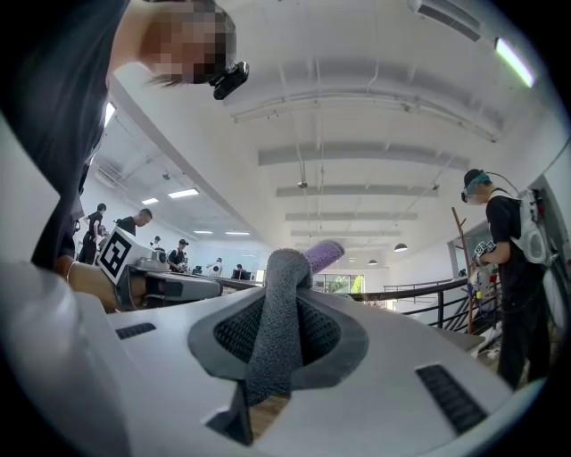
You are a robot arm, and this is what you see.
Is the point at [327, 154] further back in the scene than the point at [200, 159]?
yes
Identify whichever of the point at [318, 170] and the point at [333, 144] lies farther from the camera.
The point at [318, 170] is farther.
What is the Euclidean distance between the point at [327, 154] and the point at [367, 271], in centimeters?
It's about 631 centimeters.
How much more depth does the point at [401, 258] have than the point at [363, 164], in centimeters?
Looks like 217 centimeters.
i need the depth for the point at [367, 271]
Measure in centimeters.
The depth is 611 centimeters.
